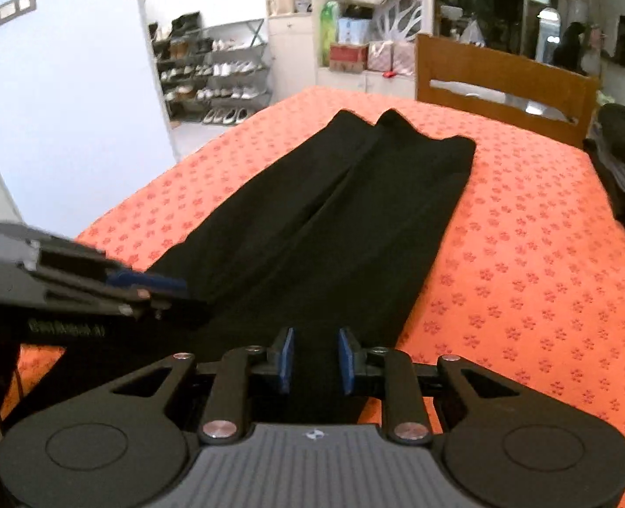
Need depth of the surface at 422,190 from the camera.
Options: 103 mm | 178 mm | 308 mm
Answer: 308 mm
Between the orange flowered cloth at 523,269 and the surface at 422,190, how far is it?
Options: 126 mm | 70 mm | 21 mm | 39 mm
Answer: 126 mm
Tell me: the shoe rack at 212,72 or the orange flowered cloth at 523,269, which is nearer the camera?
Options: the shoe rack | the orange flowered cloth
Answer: the orange flowered cloth
